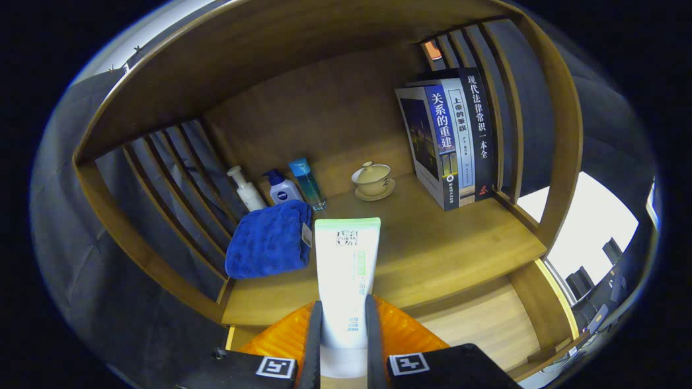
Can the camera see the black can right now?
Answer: no
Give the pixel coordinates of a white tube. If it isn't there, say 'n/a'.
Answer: (347,273)
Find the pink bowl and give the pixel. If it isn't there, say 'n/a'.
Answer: n/a
